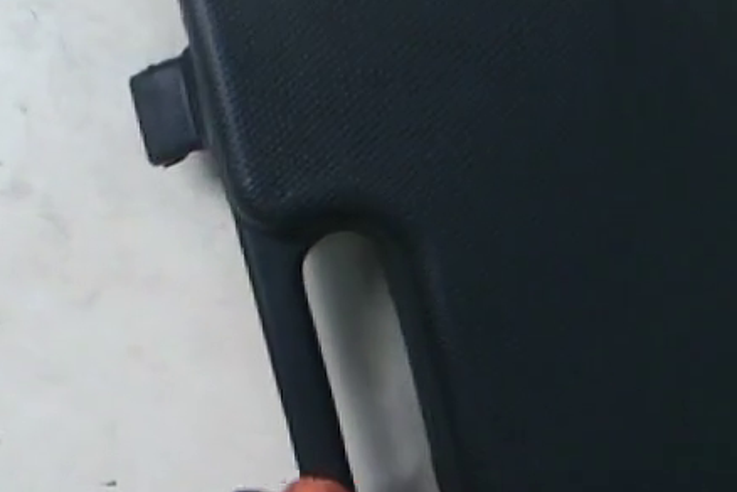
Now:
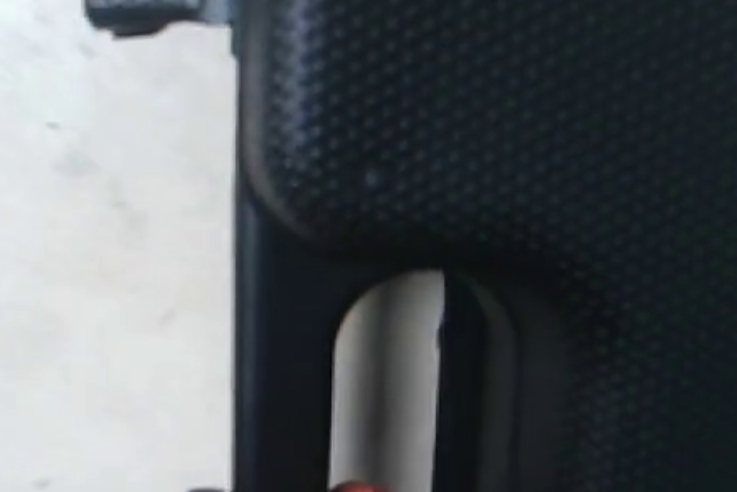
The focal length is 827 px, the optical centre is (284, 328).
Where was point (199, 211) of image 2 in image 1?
[110, 217]
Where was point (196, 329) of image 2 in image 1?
[114, 305]
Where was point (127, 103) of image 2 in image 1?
[53, 143]
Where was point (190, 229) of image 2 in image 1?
[105, 231]
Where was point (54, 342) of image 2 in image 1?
[5, 325]
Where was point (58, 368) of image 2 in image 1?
[9, 345]
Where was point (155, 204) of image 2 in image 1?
[78, 214]
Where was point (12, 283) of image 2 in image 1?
out of view
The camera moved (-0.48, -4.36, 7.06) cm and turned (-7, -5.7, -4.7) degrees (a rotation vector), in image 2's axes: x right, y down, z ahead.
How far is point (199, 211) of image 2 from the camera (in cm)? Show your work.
Match in image 1: (110, 217)
Lens distortion: small
With the camera's turn undone = (110, 217) rotated by (7, 5.7, 4.7) degrees = (205, 104)
Shift in y = 104 - 211 = -107 px
Pixels from centre = 104 - 328 = -224 px
Depth = (focal length * move down - pixels from centre * move ahead) / shift = (827 * (-4.36) - (-224) * 7.06) / (-107) = (-3605.72 - (-1581.44)) / (-107) = -2024.28 / (-107) = 18.9 cm
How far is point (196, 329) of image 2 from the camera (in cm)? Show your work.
Match in image 1: (114, 305)
Lens distortion: small
With the camera's turn undone = (114, 305) rotated by (7, 5.7, 4.7) degrees = (203, 194)
Shift in y = 194 - 329 = -135 px
Pixels from centre = 194 - 328 = -134 px
Depth = (focal length * move down - pixels from centre * move ahead) / shift = (827 * (-4.36) - (-134) * 7.06) / (-135) = (-3605.72 - (-946.04)) / (-135) = -2659.68 / (-135) = 19.7 cm
